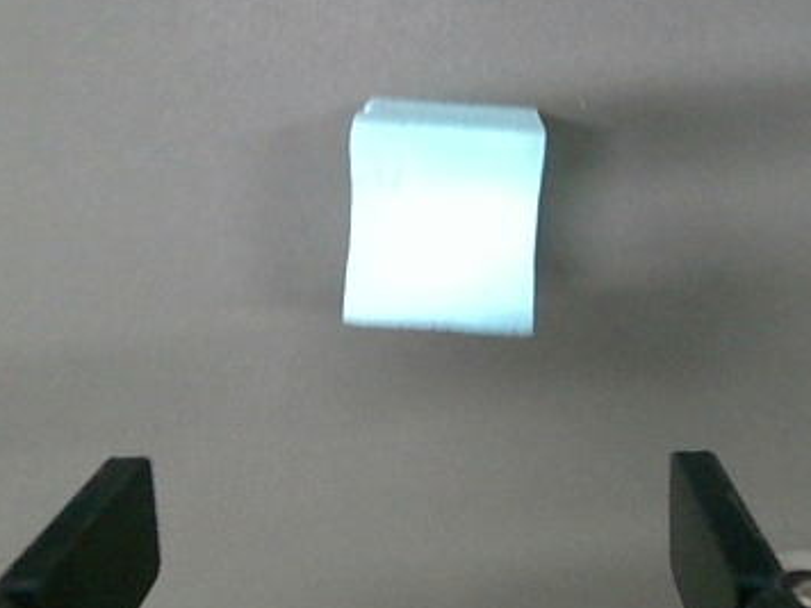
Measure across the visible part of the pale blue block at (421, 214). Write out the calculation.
Real span ≈ 5.6 cm
Opposite edges: (351, 210), (537, 223)
Span in pixels = √((537 - 351)² + (223 - 210)²) = 186 px
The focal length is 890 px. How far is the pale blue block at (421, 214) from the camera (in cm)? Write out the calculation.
Depth = focal length · real span / span in pixels = 890 · 5.6 / 186 = 26.8 cm
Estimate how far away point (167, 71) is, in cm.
30.8
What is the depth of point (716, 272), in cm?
31.9
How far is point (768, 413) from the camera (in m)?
0.329
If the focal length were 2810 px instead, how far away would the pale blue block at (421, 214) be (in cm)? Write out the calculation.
Depth = focal length · real span / span in pixels = 2810 · 5.6 / 186 = 84.6 cm
